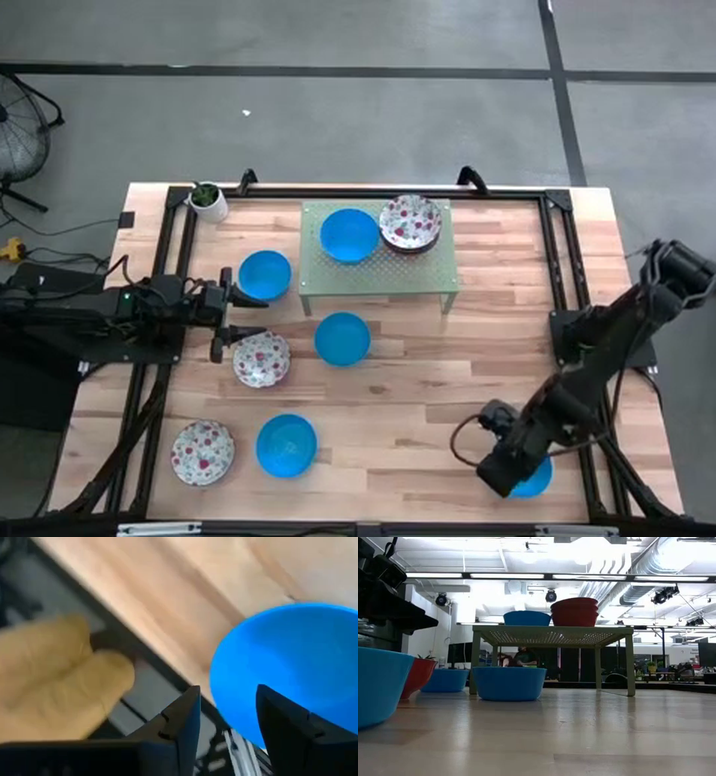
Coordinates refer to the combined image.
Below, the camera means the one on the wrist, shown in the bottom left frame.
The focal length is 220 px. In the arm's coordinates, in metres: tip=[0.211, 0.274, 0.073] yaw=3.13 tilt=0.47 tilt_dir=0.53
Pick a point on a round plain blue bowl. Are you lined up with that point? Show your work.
Round plain blue bowl: at (312, 669)
Where the gripper would land: (264, 630)
Gap right in the picture: about 0.042 m
Gap up in the picture: about -0.032 m
Picture right, in the arm's axes = (cos(yaw), sin(yaw)) = (cos(3.13), sin(3.13)) = (-1.000, 0.012)
Picture up, in the arm's axes = (-sin(yaw), cos(yaw)) = (-0.012, -1.000)
Move = gap right * picture right + gap up * picture up = 0.042 * (-1.000, 0.012) + (-0.032) * (-0.012, -1.000) = (-0.042, 0.033) m
Target = tip + move = (0.211, 0.274) + (-0.042, 0.033) = (0.169, 0.307) m
Length of the move = sqrt((-0.042)^2 + 0.033^2) = 0.053 m
Lined up (within 0.02 m)? 0.053 >= 0.02, so no
